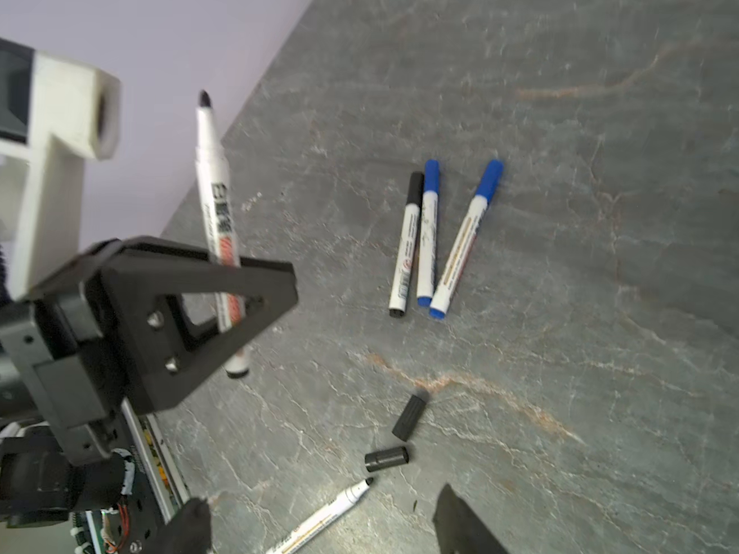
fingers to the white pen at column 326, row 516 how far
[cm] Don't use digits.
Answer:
twenty-five centimetres
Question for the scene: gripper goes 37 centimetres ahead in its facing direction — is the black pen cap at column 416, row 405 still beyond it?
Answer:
no
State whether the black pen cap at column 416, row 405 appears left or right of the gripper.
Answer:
right
